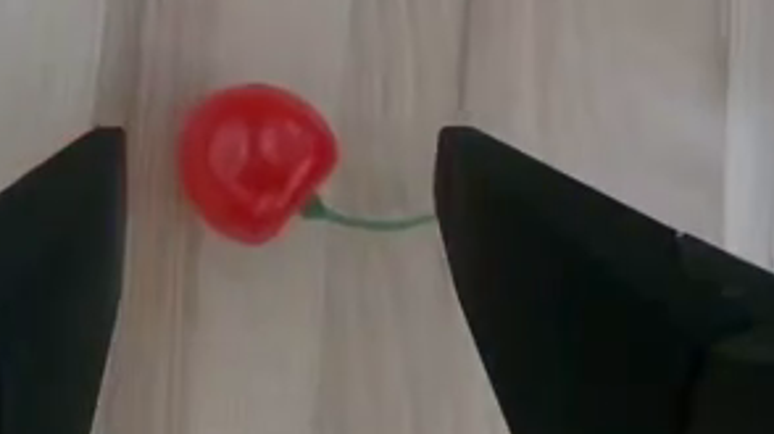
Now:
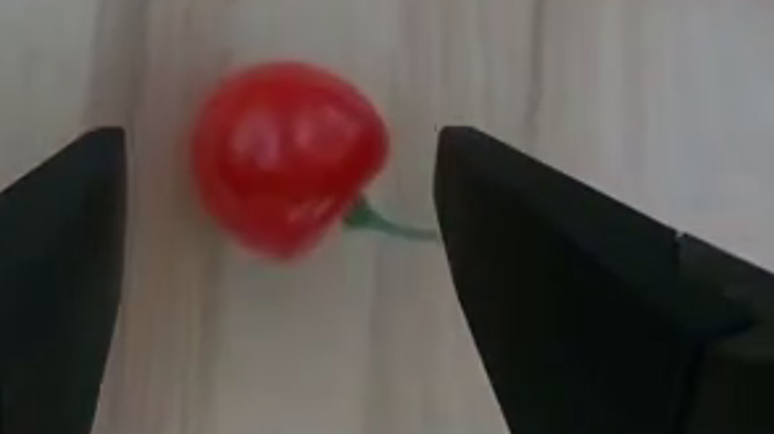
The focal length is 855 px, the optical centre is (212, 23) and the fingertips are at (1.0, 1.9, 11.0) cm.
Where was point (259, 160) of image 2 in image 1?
[233, 163]
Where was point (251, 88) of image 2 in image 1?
[226, 104]
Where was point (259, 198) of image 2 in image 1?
[233, 192]
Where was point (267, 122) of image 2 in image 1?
[239, 132]
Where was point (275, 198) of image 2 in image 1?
[245, 194]
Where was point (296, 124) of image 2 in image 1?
[262, 135]
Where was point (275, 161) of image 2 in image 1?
[245, 164]
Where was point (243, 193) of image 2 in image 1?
[220, 188]
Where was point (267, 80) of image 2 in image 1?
[239, 98]
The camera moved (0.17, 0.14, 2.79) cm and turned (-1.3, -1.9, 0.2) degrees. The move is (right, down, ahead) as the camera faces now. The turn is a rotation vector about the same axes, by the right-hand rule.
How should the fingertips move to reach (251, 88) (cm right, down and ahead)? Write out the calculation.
Match in image 1: (226, 104)
Lens distortion: small
Without the rotation = (226, 104) rotated by (1.3, 1.9, -0.2) degrees = (255, 84)
Shift in x = 255 − 251 = 4 px, too small to triangulate
Estimated depth ≈ 11.6 cm
Right of the camera = (x − centre x) × depth ÷ focal length = (251 − 212) × 11.6 ÷ 855 = 0.5 cm
Down from the camera = (y − centre y) × depth ÷ focal length = (88 − 23) × 11.6 ÷ 855 = 0.9 cm
Offset = (right, down, depth) − fingertips = (0.5, 0.9, 11.6) − (1.0, 1.9, 11.0) = (-0.5, -1.0, 0.6) cm
Would the fingertips close on that exact spot? maybe
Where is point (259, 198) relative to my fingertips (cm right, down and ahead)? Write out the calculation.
Match in image 1: (233, 192)
Lens distortion: small
Without the rotation = (233, 192) rotated by (1.3, 1.9, -0.2) degrees = (262, 172)
Shift in y = 172 − 198 = -26 px
Pixels from centre = 172 − 23 = 149 px
Depth = (focal length × move down − pixels from centre × move ahead) ÷ shift = (855 × 0.14 − 149 × 2.79) ÷ (-26) = (119.7 − 415.71) ÷ (-26) = -296.01 ÷ (-26) = 11.4 cm
Right of the camera = (x − centre x) × depth ÷ focal length = (259 − 212) × 11.4 ÷ 855 = 0.6 cm
Down from the camera = (y − centre y) × depth ÷ focal length = (198 − 23) × 11.4 ÷ 855 = 2.3 cm
Offset = (right, down, depth) − fingertips = (0.6, 2.3, 11.4) − (1.0, 1.9, 11.0) = (-0.4, 0.4, 0.4) cm
Would the fingertips close on that exact spot? yes
